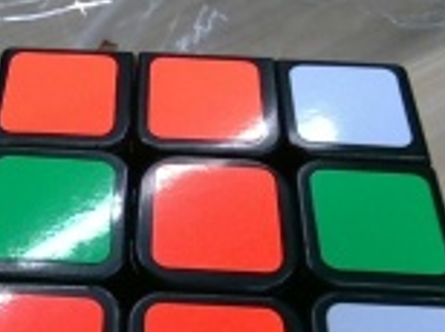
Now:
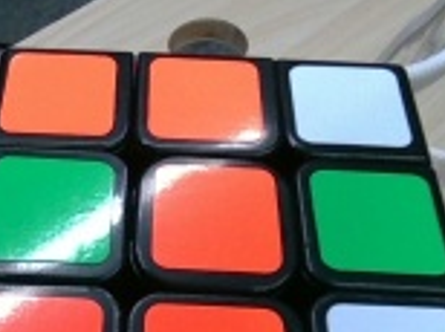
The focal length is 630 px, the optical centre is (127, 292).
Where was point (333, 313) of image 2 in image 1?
moved
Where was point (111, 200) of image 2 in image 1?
moved
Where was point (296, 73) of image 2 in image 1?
moved
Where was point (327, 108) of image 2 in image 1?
moved
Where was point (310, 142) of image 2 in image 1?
moved
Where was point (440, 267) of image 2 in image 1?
on the gripper
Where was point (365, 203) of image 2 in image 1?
moved
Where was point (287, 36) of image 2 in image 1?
out of view
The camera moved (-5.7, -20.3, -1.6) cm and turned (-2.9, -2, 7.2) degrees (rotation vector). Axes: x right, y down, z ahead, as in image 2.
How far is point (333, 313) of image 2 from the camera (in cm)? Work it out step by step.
In image 1: it moved, so can't triangulate
Estimated depth ≈ 7.3 cm
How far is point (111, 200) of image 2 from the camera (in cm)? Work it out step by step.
In image 1: it moved, so can't triangulate
Estimated depth ≈ 8.0 cm
